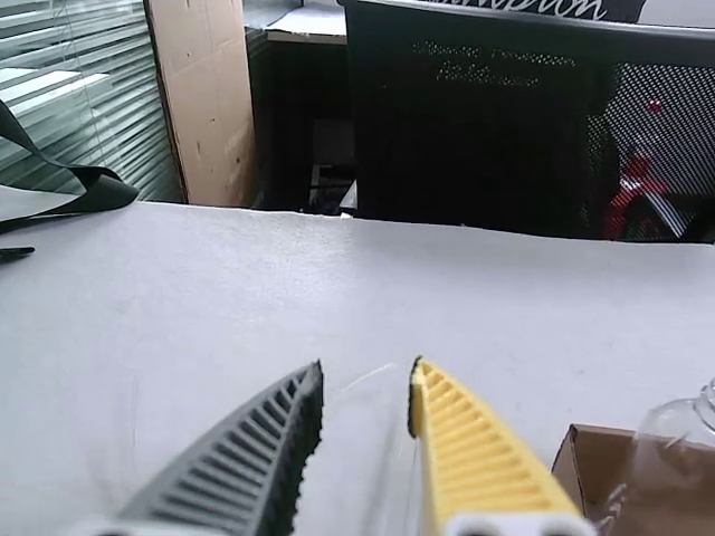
Q: Between the brown board near (x=207, y=101) and the desk near (x=307, y=22), which is at greater depth?
A: desk
Q: Between the spot at (x=260, y=69) and the spot at (x=562, y=36), which is at greater depth?
A: spot at (x=260, y=69)
Q: Between the spot at (x=3, y=188) and the spot at (x=325, y=19), which is at greater depth?
A: spot at (x=325, y=19)
Q: Between the spot at (x=381, y=508) and the spot at (x=684, y=337), which is at greater depth?
A: spot at (x=684, y=337)
Q: Straight-line distance, the desk near (x=307, y=22) to the brown board near (x=207, y=101)? Measure in cm. Just the number.
A: 72.7
Q: What is the distance between the spot at (x=260, y=69) and the spot at (x=325, y=19), measured point to point? Measure in cm. Just the number.
A: 39.3
